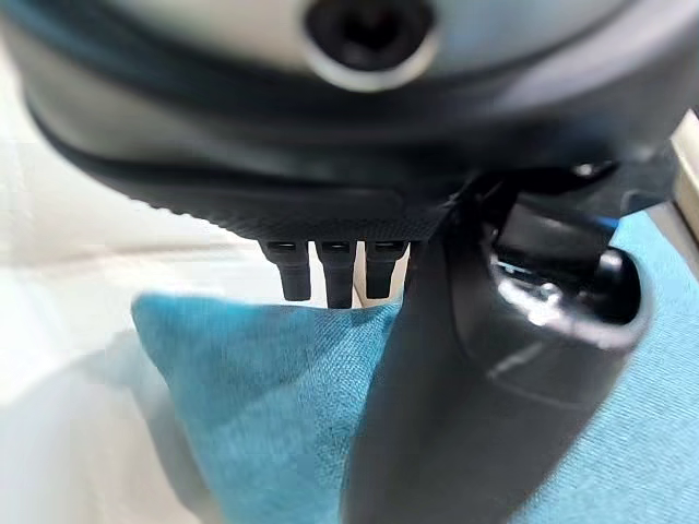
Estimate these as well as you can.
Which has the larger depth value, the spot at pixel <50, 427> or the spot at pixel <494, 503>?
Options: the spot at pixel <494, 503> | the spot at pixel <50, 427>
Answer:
the spot at pixel <50, 427>
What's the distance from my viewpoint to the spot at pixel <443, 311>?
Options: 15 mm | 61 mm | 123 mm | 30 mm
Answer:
61 mm
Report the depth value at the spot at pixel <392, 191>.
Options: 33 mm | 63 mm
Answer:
63 mm
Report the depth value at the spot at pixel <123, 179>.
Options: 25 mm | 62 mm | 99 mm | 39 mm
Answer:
62 mm
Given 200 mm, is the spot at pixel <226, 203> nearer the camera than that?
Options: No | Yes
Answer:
Yes
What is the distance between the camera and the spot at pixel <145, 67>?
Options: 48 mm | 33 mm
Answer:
48 mm
